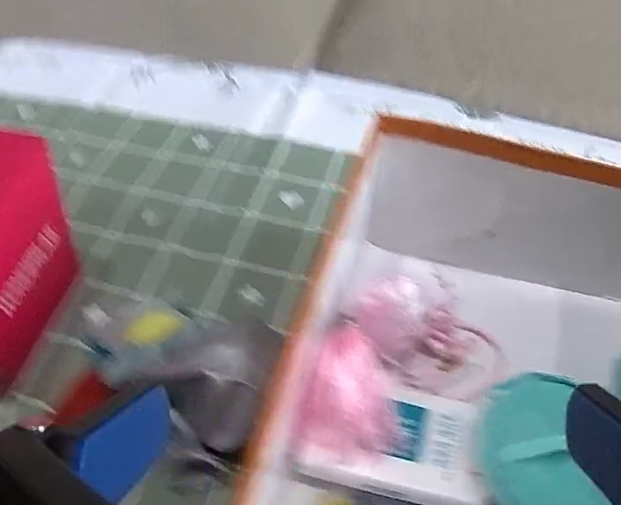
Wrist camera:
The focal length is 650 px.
1. At what distance from the camera does point (338, 417) appear? Round it.
32 centimeters
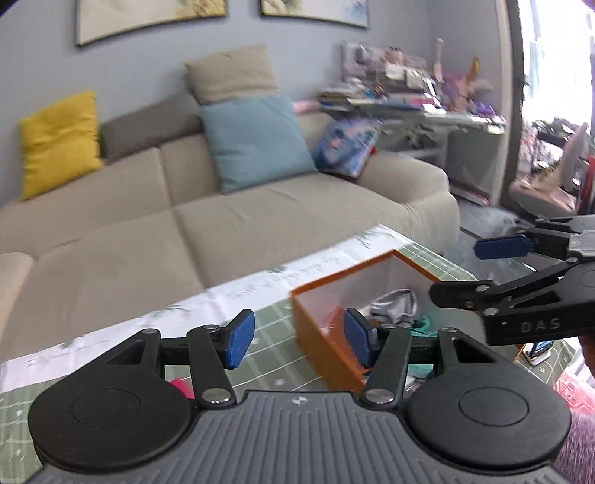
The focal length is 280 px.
2. At what distance from the camera does point (324, 360) appear? Round it.
35 centimeters
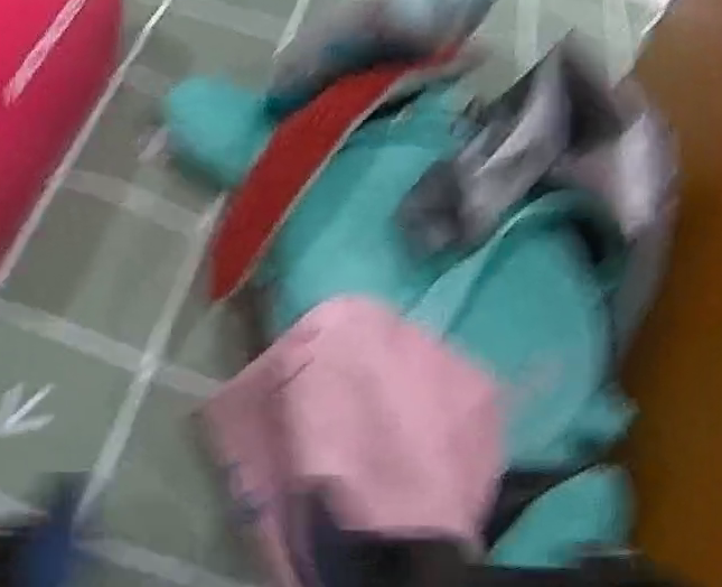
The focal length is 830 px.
3. At what distance from the camera does point (83, 106) appear? Round it.
24 centimeters
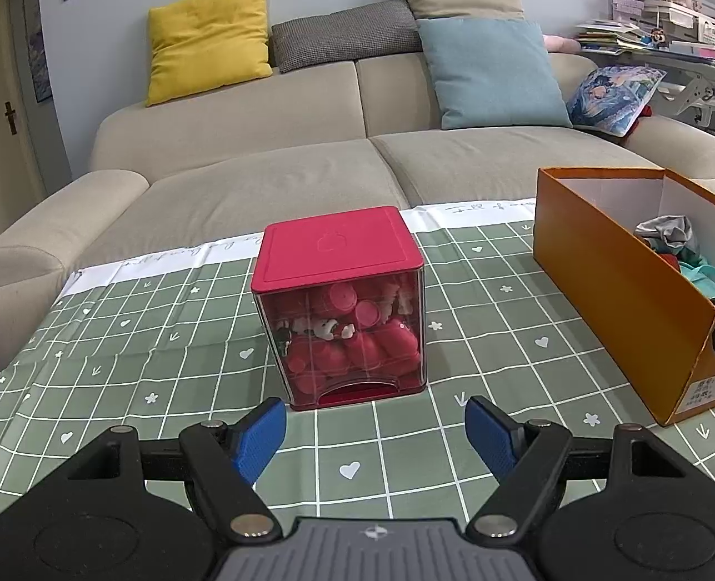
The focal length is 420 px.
4. At what distance from the camera does point (459, 277) appear? Round it.
46 centimeters
